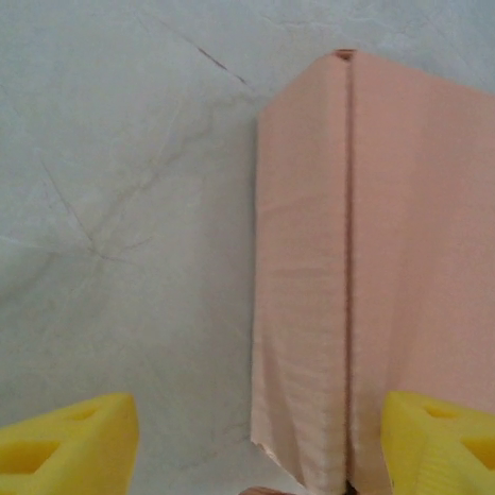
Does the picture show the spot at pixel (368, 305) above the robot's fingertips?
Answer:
Yes
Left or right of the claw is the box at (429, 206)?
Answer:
Right
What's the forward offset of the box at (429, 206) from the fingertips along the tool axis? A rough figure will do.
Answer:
0.03 metres
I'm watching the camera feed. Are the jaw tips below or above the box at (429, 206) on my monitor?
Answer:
Below
